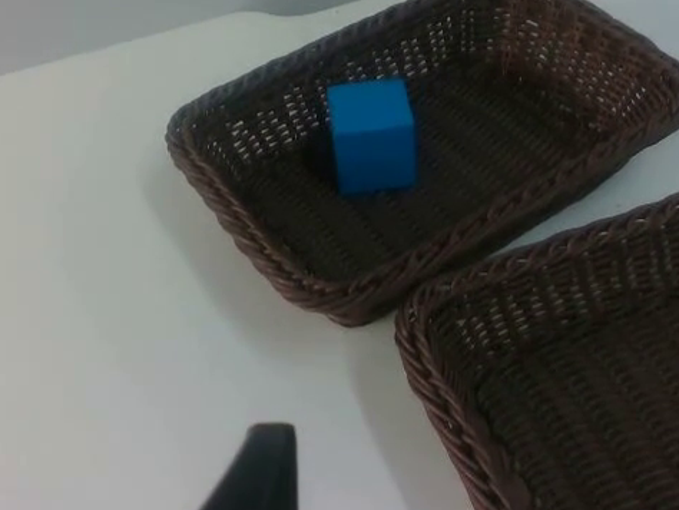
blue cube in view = yes
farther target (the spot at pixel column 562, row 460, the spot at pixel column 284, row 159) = spot at pixel column 284, row 159
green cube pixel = not found
